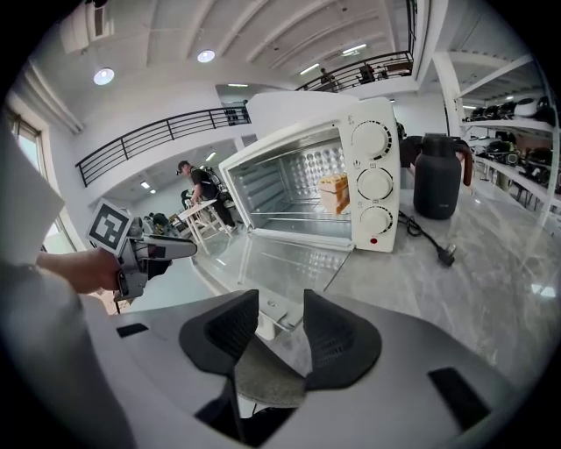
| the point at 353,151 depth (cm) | 16 |
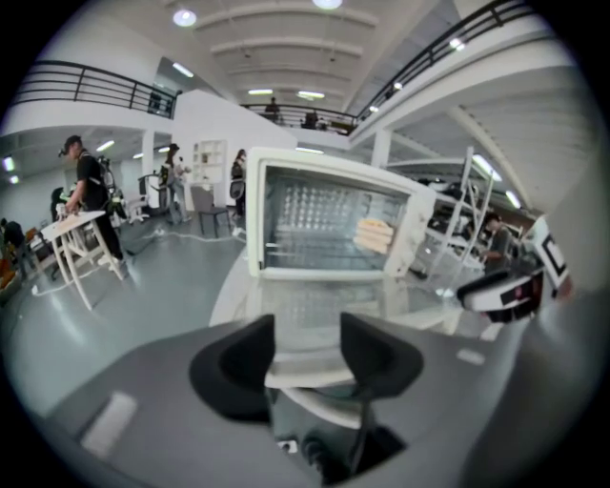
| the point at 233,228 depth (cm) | 246 |
